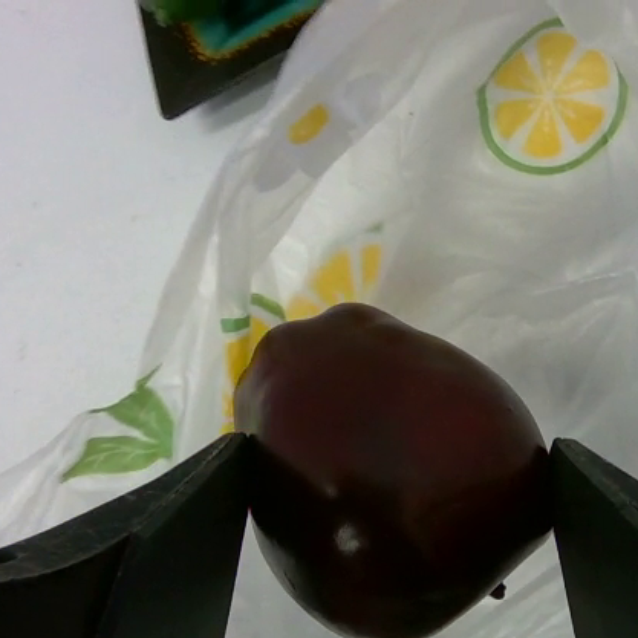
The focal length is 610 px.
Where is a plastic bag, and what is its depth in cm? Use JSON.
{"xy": [628, 198], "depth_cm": 25.1}
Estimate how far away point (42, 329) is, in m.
0.376
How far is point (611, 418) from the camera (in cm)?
24.8
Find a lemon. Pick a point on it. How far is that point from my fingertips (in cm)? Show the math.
Where the fingertips would meet: pixel (400, 449), depth ≈ 14.9 cm
Lemon: pixel (553, 98), depth ≈ 26.0 cm
Forward = object depth - fingertip depth = 26.0 - 14.9 = 11.1 cm
Right of the fingertips ≈ 6.6 cm
Down from the fingertips ≈ -13.6 cm
Straight-line distance = sqrt(forward^2 + right^2 + down^2) = sqrt(11.1^2 + 6.6^2 + (-13.6)^2) = 18.8 cm
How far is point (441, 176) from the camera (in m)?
0.279
